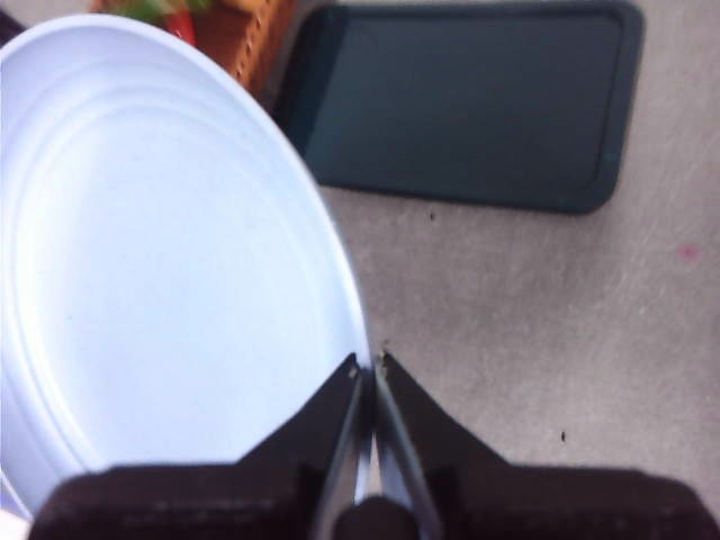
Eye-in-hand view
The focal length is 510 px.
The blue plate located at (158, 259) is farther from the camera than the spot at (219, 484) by 123 mm.
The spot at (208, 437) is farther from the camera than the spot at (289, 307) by 25 mm.
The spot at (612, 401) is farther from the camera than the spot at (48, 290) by 101 mm.
